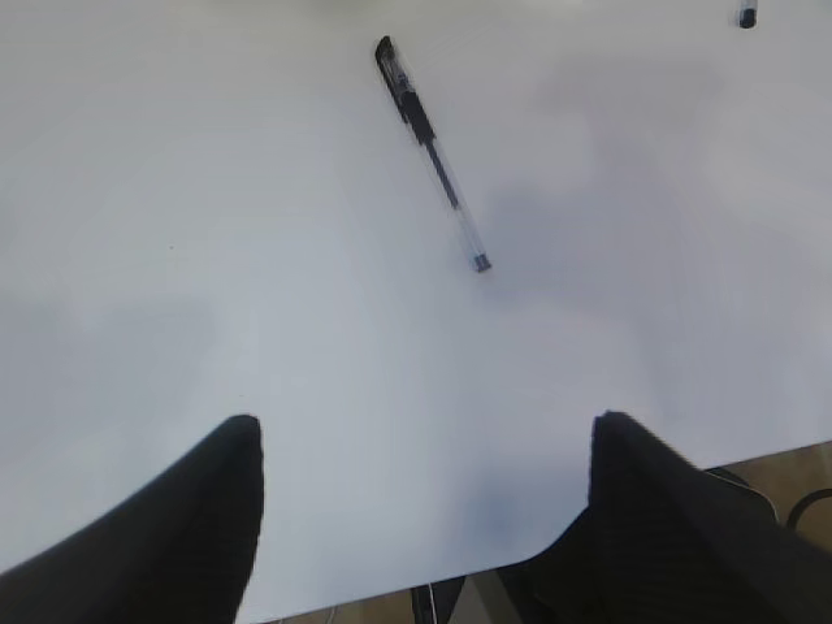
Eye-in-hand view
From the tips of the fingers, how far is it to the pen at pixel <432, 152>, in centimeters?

27.6 centimeters.

